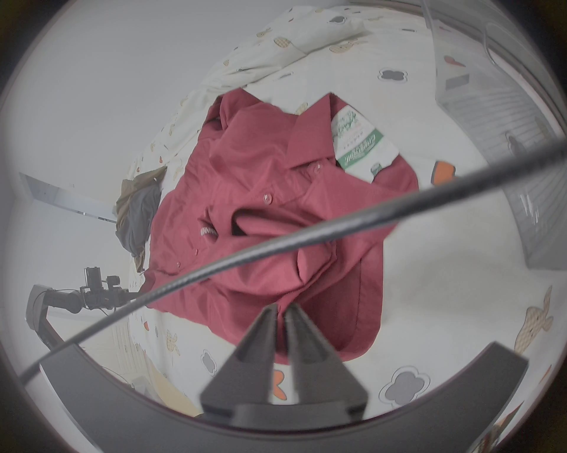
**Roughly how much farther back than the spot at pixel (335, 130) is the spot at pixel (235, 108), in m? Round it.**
roughly 0.09 metres

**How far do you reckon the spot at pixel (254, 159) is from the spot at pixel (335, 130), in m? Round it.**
roughly 0.11 metres

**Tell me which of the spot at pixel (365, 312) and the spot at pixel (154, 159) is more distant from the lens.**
the spot at pixel (154, 159)

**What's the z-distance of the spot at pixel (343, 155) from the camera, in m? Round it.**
roughly 0.14 metres

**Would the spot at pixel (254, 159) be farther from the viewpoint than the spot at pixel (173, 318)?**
no

